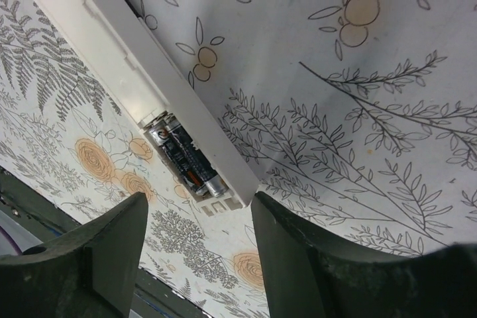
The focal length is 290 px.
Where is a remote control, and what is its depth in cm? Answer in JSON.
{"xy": [136, 72], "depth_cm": 12.2}
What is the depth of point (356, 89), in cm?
10.6
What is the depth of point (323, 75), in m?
0.109
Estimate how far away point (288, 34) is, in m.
0.107
